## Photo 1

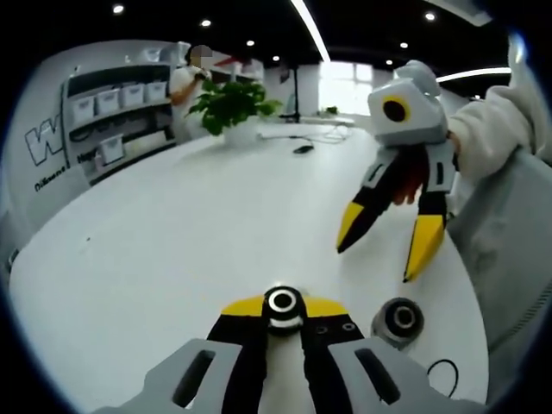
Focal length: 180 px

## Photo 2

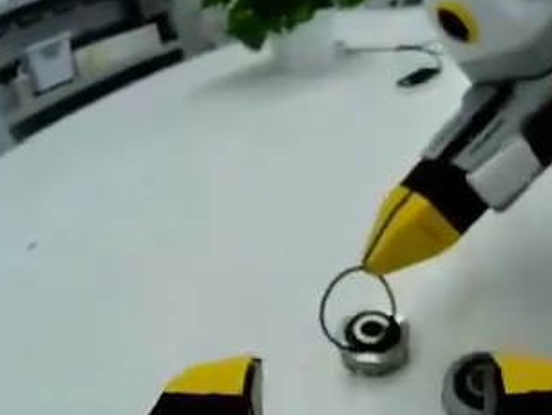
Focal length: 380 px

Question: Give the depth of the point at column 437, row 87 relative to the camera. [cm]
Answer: 56.3

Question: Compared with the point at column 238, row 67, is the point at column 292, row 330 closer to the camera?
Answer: yes

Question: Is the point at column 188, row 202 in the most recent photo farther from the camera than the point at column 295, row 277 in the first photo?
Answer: yes

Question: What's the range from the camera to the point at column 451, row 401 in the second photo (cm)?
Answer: 15.6

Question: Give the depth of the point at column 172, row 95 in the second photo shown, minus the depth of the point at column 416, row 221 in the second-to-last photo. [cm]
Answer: 72.6

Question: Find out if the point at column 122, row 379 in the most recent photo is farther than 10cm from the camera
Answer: yes

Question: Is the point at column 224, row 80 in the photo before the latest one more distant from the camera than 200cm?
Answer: yes

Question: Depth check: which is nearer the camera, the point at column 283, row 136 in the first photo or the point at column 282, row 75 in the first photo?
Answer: point at column 283, row 136 in the first photo

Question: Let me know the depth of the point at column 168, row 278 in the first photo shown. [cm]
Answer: 15.8

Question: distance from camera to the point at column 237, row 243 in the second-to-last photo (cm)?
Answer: 20.9

